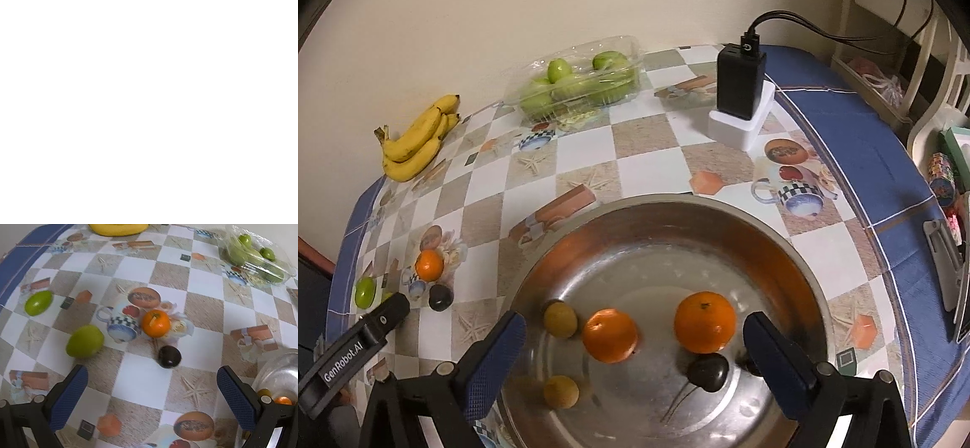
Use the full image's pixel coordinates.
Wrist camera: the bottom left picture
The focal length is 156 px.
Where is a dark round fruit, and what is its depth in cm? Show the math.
Position in the image: (169, 356)
Edge pixels: (157, 353), (181, 361)
Apparent size = √((181 − 157)² + (361 − 353)²) = 25 px
True size ≈ 3.1 cm
Depth = focal length × true size / apparent size = 156 × 3.1 / 25 = 19.3 cm
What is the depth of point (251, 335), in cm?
21.6
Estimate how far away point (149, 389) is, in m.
0.181
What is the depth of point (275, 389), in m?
0.168
